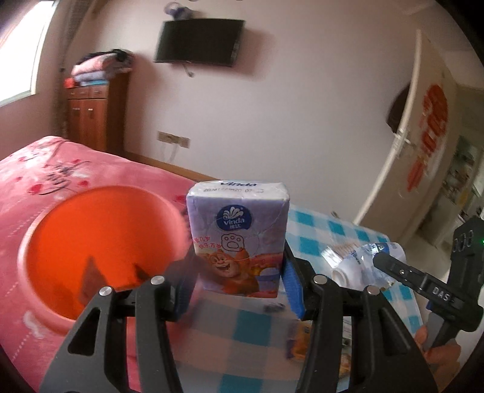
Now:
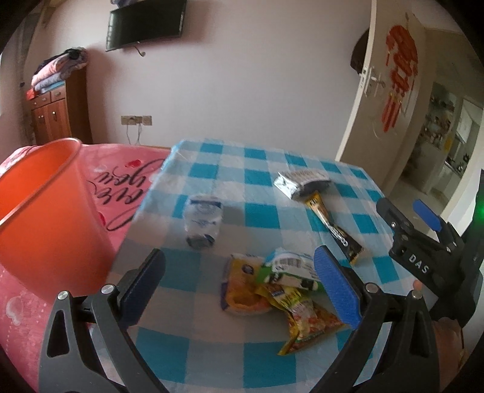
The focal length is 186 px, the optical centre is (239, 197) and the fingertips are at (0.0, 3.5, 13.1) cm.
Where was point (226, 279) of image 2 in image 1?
[293, 337]
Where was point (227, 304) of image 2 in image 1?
[292, 355]
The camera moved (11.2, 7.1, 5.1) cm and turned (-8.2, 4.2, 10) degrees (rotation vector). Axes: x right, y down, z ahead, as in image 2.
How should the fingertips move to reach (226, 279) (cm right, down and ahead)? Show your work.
In image 1: (293, 337)
Lens distortion: too large to triangulate
Depth ≈ 19.6 cm
Right of the camera ≈ -1.4 cm
Down from the camera ≈ 9.3 cm
From the fingertips = (right, down, depth) - fingertips = (-1.4, 9.3, 19.6) - (0.0, 3.5, 13.1) = (-1.4, 5.8, 6.5) cm
Between the fingers? no
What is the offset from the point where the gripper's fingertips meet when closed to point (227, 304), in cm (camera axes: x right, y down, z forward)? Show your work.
In image 1: (292, 355)
Lens distortion: too large to triangulate
Depth ≈ 17.5 cm
Right of the camera ≈ -1.3 cm
Down from the camera ≈ 11.5 cm
From the fingertips = (right, down, depth) - fingertips = (-1.3, 11.5, 17.5) - (0.0, 3.5, 13.1) = (-1.3, 8.0, 4.4) cm
Between the fingers? no
